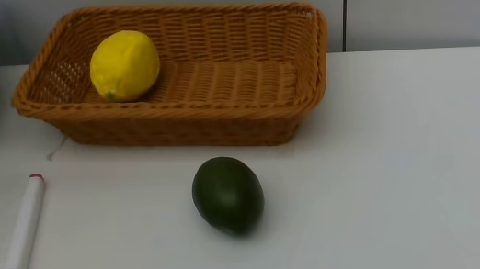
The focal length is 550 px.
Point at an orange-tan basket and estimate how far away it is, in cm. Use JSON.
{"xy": [185, 126], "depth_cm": 54.9}
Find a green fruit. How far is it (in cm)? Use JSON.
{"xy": [228, 194], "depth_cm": 45.9}
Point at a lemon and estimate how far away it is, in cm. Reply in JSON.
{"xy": [124, 65], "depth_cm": 59.3}
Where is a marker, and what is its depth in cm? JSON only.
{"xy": [20, 244], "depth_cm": 48.9}
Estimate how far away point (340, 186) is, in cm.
53.4
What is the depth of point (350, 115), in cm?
61.4
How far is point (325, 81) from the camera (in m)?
0.55
